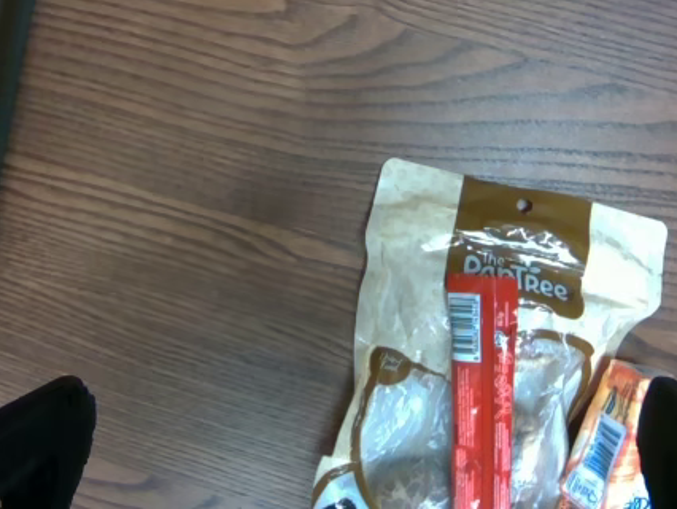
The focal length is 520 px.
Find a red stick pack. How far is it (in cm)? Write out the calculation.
Position in the image: (480, 295)
Endpoints: (453, 392), (512, 392)
Apparent size = 512 - 453 = 59 px
Actual size: about 2.8 cm
Depth = focal length * actual size / apparent size = 520 * 2.8 / 59 = 24.7 cm
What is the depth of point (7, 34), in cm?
26.6
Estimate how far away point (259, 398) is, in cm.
29.3
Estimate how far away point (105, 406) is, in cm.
29.8
